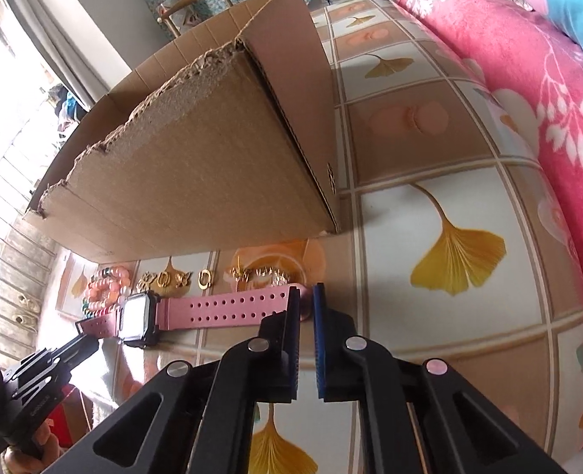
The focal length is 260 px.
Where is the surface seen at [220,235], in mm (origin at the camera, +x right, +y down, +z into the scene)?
(-43, -1, 157)

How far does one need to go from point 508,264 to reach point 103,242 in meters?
0.281

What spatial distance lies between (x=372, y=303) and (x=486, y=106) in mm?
168

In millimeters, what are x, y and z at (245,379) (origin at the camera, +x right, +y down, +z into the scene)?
(-13, 38, 62)

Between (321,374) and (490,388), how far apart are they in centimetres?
8.2

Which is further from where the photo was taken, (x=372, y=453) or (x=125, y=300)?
(x=125, y=300)

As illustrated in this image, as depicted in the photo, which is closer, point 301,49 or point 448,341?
point 448,341

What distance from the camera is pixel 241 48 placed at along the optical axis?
0.059 metres

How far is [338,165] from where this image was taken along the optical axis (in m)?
0.170

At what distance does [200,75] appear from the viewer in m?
0.065

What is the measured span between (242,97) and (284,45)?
45mm

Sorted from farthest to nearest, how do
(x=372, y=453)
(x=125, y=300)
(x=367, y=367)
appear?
(x=125, y=300)
(x=367, y=367)
(x=372, y=453)

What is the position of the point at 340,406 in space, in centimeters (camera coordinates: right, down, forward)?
(2.2, 7.9, 10.3)

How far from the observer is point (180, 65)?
0.808 ft

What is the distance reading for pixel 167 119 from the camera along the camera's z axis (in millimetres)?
79

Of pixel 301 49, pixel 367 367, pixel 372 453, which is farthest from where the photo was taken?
pixel 301 49

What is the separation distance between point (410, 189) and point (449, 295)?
65 millimetres

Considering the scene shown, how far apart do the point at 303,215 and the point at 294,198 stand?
15mm

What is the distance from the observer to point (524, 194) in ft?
0.333

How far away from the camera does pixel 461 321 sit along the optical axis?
0.315 ft

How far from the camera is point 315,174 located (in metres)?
0.108

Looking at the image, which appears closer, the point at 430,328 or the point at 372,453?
the point at 372,453

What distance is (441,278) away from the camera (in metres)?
0.109
